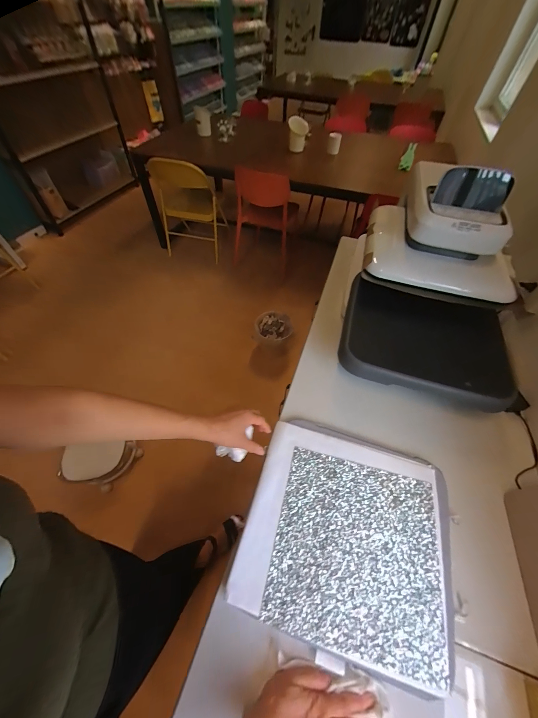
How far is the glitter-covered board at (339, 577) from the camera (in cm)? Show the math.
Opposite edges: (227, 576), (454, 649)
Real size ~ 46.6 cm
Size in the image = sqrt((454 - 227)**2 + (649 - 576)**2) = 238 px
Focal length ~ 260 px
Depth = focal length * real size / size in the image = 260 * 46.6 / 238 = 50.9 cm
